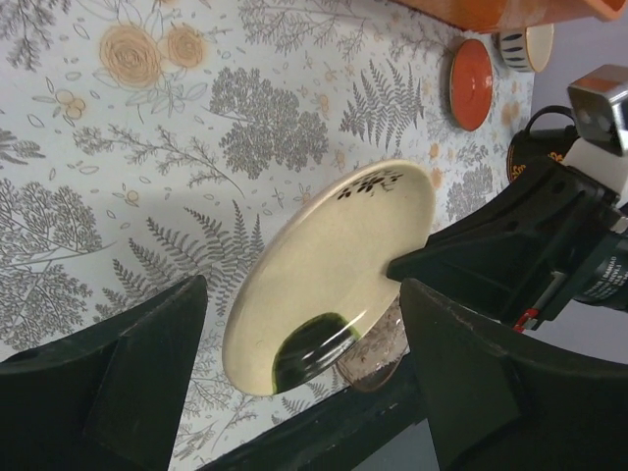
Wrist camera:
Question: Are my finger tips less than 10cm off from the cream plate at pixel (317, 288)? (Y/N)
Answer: Y

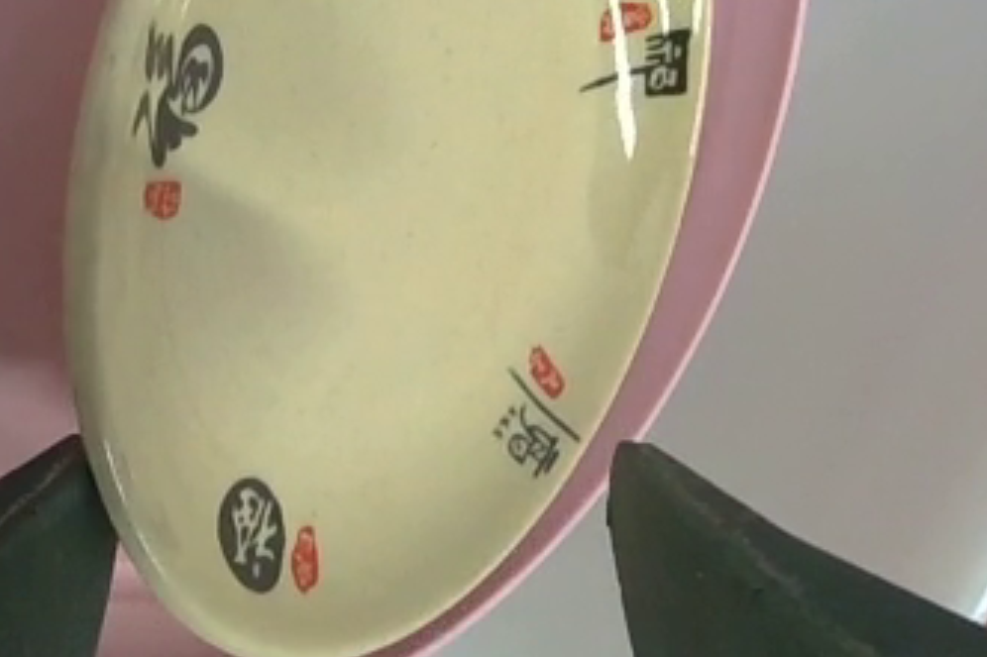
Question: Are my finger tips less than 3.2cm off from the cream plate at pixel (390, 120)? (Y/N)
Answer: N

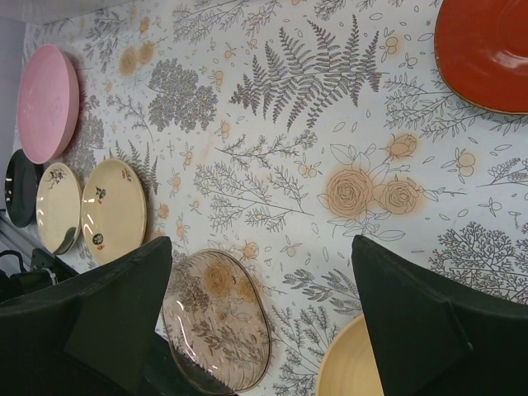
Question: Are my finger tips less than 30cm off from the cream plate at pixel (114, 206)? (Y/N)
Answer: N

